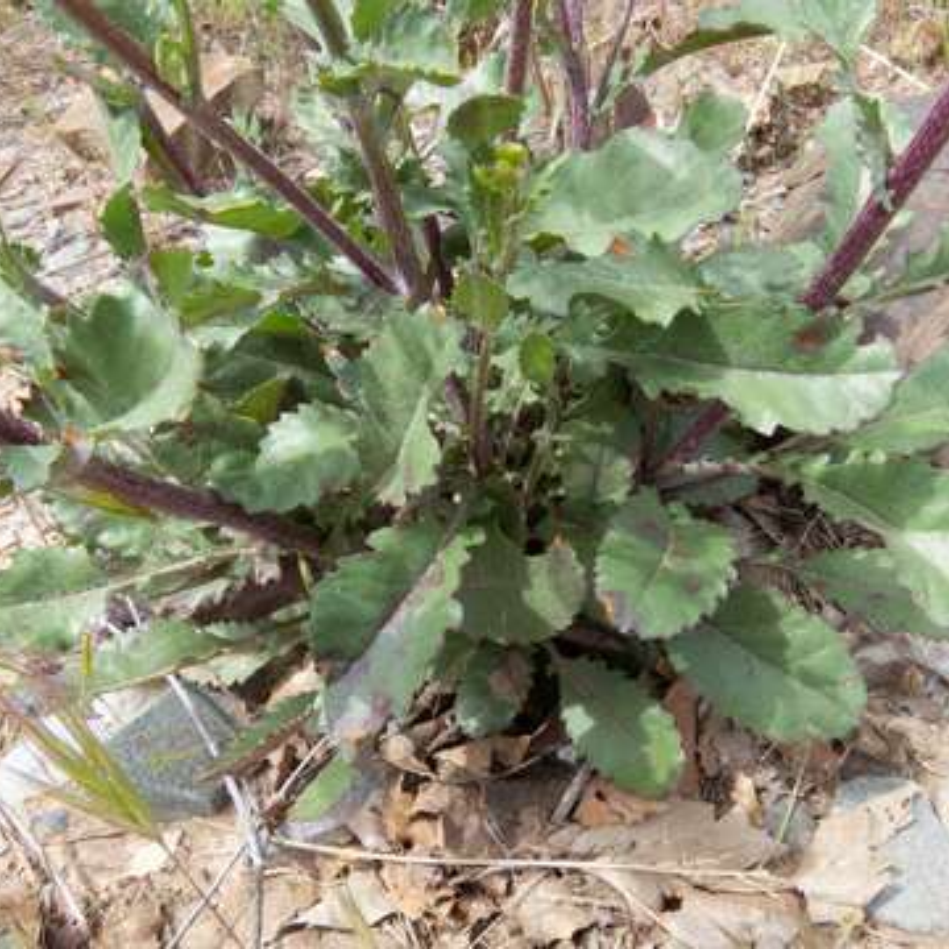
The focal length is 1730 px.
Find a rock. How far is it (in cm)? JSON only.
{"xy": [220, 93], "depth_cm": 100.9}
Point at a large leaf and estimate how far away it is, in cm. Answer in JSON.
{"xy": [760, 367], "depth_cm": 56.6}
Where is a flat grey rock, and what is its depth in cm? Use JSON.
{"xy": [913, 865], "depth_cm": 59.0}
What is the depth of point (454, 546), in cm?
57.1
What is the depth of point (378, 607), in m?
0.550
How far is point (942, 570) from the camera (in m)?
0.579
